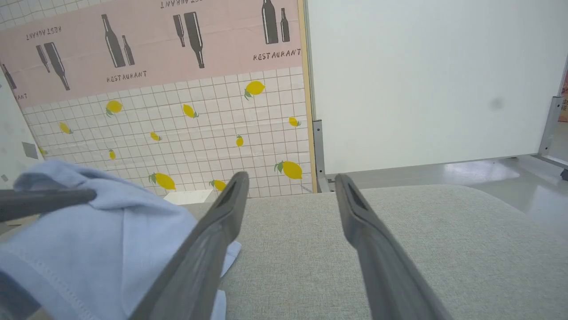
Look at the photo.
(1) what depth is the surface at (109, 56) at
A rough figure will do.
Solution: 81 cm
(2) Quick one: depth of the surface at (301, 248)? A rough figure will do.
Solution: 29 cm
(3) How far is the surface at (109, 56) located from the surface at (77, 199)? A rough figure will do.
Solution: 92 cm
